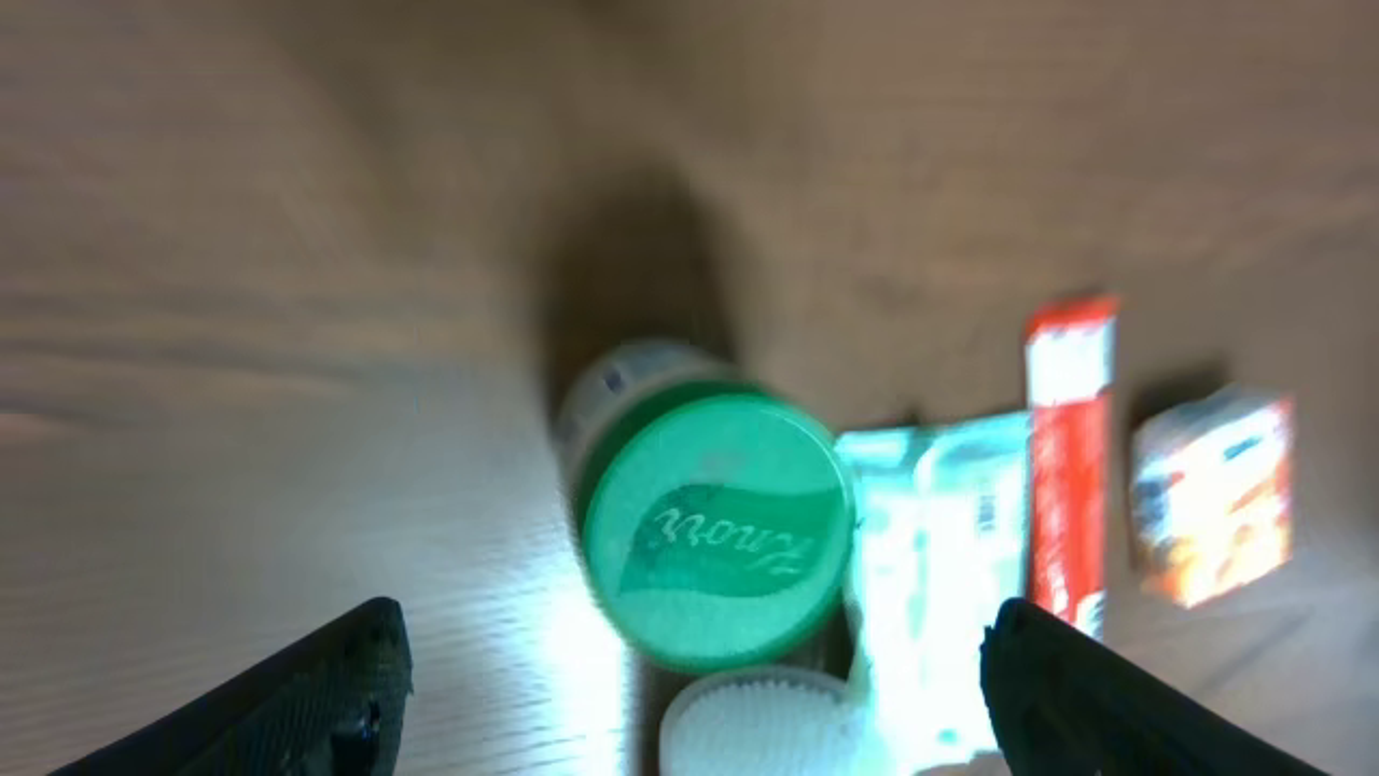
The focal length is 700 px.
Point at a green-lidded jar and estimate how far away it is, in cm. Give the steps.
Pixel: (705, 477)
Edges: (581, 530), (841, 467)
Size in pixels = √((841 − 581)² + (530 − 467)²) = 268 px
Physical size ≈ 6.1 cm
Distance from the camera = focal length × physical size ÷ size in pixels = 700 × 6.1 ÷ 268 = 15.9 cm
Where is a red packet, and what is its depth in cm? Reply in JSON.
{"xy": [1069, 335], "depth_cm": 26.9}
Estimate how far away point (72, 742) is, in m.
0.212
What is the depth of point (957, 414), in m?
0.268
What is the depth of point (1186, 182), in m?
0.274
